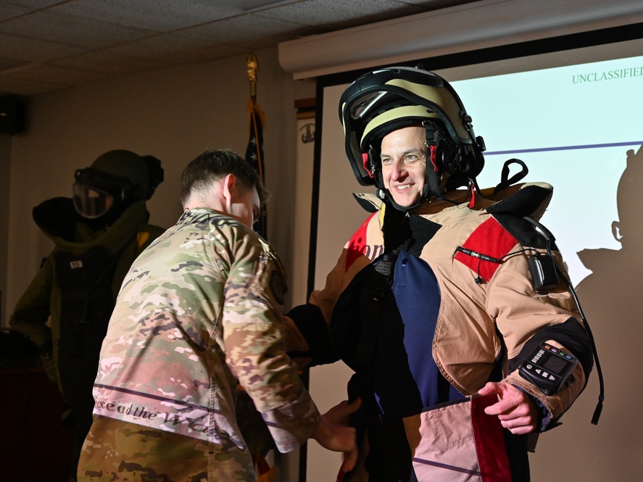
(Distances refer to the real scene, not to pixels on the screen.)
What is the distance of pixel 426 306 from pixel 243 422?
549mm

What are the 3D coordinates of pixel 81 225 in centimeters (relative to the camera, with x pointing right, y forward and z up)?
(-119, 360, 8)

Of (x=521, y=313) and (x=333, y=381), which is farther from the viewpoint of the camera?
(x=333, y=381)

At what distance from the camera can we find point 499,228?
173 centimetres

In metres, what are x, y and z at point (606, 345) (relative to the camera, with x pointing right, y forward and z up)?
(1.08, 2.72, -0.40)

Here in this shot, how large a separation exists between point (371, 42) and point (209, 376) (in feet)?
7.24

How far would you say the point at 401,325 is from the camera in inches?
70.4

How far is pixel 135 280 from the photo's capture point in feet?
5.85

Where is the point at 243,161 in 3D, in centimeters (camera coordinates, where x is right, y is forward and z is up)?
(-22, 204, 22)

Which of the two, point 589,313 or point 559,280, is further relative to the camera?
point 589,313

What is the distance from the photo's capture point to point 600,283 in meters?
2.74

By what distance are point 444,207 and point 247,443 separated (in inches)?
31.0

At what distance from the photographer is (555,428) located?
2.85 metres

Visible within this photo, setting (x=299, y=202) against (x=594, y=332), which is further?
(x=299, y=202)

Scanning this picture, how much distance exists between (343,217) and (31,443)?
241 centimetres

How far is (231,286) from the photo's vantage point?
1.70 metres

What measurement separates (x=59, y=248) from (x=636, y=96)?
2.64m

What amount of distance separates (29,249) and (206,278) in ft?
15.3

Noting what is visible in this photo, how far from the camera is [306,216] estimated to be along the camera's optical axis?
4026 mm

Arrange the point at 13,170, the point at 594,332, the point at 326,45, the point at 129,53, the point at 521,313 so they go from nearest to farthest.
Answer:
the point at 521,313 < the point at 594,332 < the point at 326,45 < the point at 129,53 < the point at 13,170

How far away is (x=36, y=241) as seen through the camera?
5.81 metres

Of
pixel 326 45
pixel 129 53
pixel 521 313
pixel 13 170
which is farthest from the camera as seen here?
pixel 13 170

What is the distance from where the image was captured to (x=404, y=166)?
1.87 m
